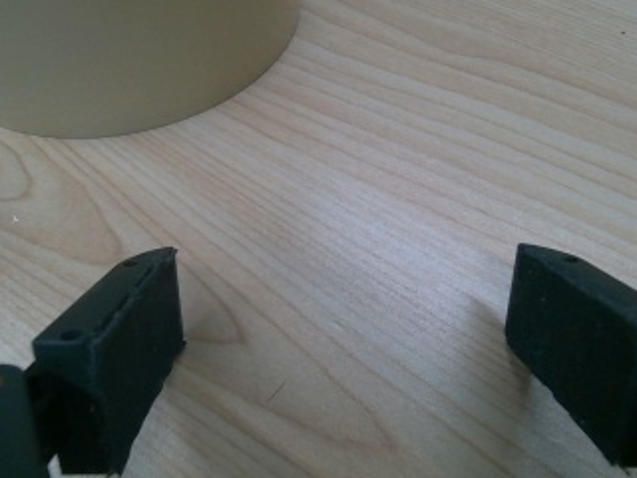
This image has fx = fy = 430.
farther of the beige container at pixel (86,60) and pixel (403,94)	pixel (403,94)
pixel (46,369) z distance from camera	6 centimetres
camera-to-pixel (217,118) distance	14 centimetres
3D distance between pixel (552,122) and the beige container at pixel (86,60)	14 centimetres
